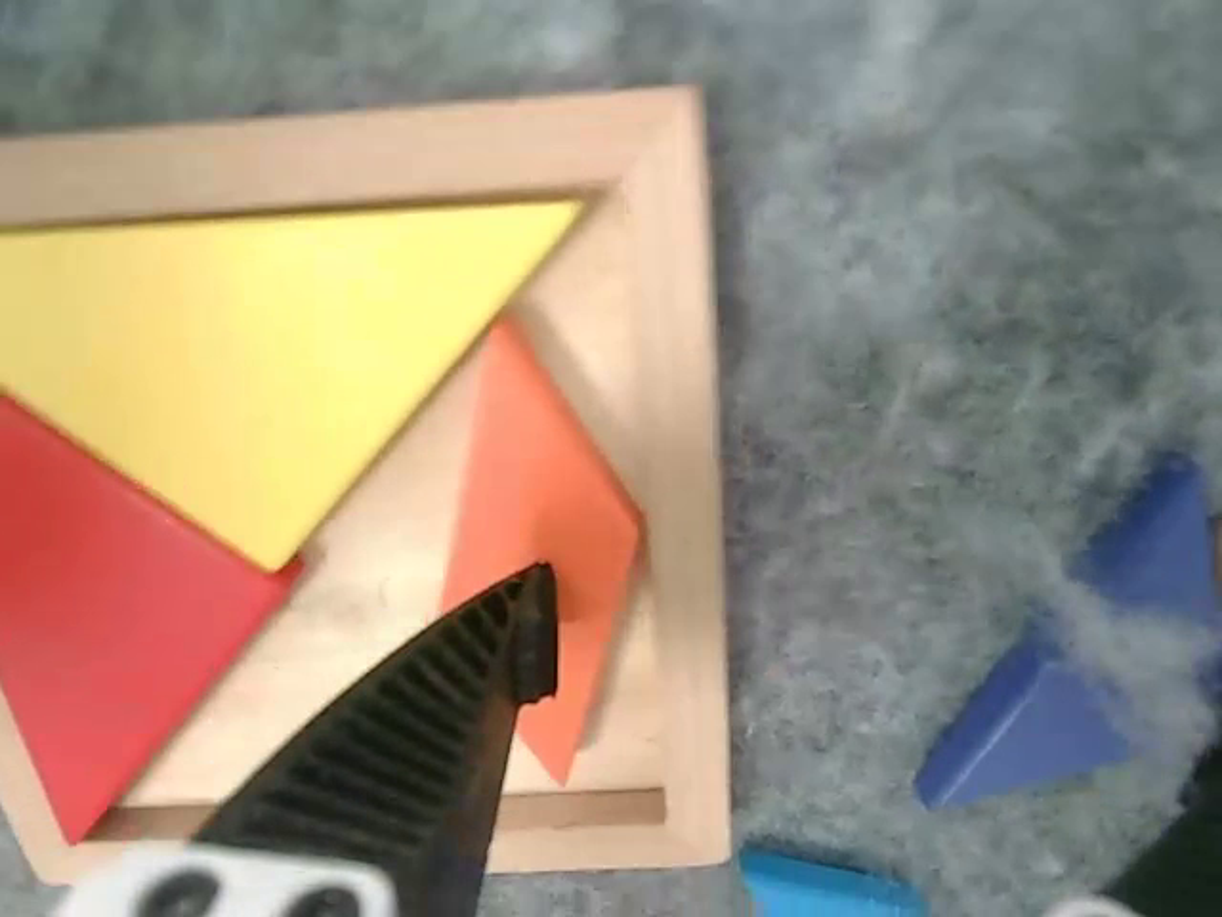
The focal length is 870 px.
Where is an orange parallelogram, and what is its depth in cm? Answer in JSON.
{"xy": [545, 505], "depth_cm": 12.7}
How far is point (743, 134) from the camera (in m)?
0.11
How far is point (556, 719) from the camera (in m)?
0.14
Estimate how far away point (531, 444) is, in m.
0.12
